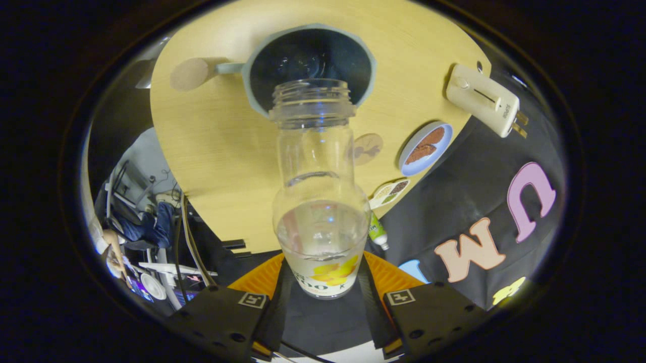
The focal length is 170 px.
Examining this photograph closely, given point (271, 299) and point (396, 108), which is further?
point (396, 108)

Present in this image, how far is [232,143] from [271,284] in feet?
0.675

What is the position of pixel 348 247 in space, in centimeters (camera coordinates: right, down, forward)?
(1.3, 3.9, 8.8)

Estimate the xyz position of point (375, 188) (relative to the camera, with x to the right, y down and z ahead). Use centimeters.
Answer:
(14.7, 0.2, 48.0)

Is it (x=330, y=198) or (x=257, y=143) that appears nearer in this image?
(x=330, y=198)

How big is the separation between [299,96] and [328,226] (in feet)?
0.239

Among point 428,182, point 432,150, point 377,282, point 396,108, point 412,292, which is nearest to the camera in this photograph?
point 412,292

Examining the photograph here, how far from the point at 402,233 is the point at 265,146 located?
87.6cm

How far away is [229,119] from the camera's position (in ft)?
0.544

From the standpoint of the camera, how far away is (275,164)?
0.866ft

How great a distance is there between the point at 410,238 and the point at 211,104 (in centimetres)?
98.0

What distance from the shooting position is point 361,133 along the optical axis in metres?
0.273

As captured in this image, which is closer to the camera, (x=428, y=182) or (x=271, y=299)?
(x=271, y=299)

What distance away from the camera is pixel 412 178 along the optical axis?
522 mm

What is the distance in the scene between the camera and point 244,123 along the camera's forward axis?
0.593 feet

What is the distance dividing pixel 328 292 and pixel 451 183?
75.1 centimetres

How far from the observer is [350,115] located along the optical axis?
2.82 inches

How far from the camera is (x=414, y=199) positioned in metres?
0.771

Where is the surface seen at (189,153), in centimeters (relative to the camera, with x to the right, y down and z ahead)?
(-20.0, -5.7, 17.5)

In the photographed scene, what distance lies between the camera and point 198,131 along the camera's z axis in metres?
0.157

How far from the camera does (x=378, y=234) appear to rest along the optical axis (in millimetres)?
519

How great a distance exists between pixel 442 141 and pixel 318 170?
1.502 feet

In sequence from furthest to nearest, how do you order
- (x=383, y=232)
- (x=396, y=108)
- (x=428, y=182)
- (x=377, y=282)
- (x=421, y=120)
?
1. (x=428, y=182)
2. (x=383, y=232)
3. (x=421, y=120)
4. (x=396, y=108)
5. (x=377, y=282)
